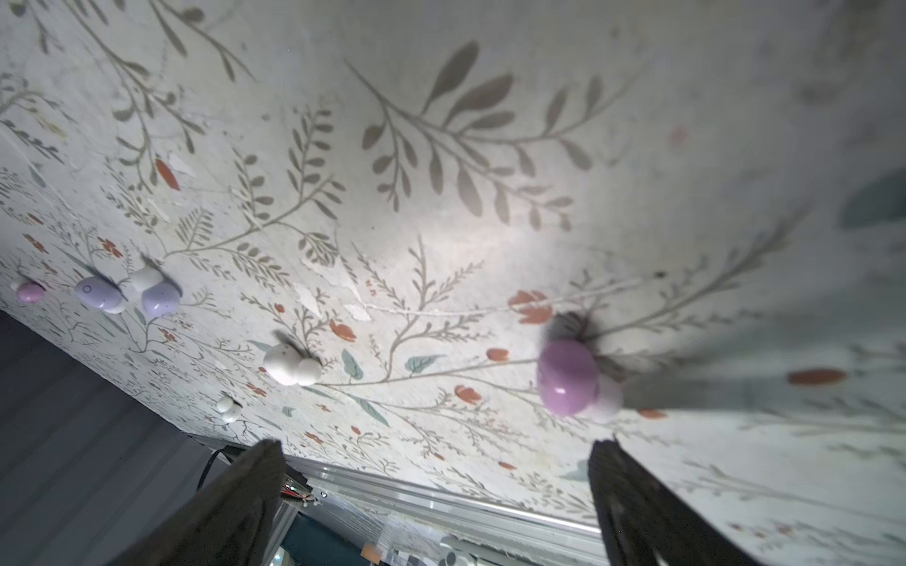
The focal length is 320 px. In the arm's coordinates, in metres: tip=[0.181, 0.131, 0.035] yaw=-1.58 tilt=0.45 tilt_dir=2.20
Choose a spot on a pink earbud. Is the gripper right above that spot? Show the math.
Pink earbud: pixel (569, 377)
Where the gripper would land: (471, 371)
Error right in the image ≈ 0.027 m
Error up in the image ≈ 0.029 m
Image right, in the arm's axes = (cos(yaw), sin(yaw)) = (cos(-1.58), sin(-1.58)) = (-0.009, -1.000)
Image up, in the arm's axes = (-sin(yaw), cos(yaw)) = (1.000, -0.009)
Move = error right × image right + error up × image up = 0.027 × (-0.009, -1.000) + 0.029 × (1.000, -0.009) = (0.029, -0.027) m
New position = tip + move = (0.181, 0.131) + (0.029, -0.027) = (0.210, 0.104) m
Distance to move = √(0.029² + (-0.027)²) = 0.040 m
Lined up (within 0.02 m)? 0.040 ≥ 0.02, so no
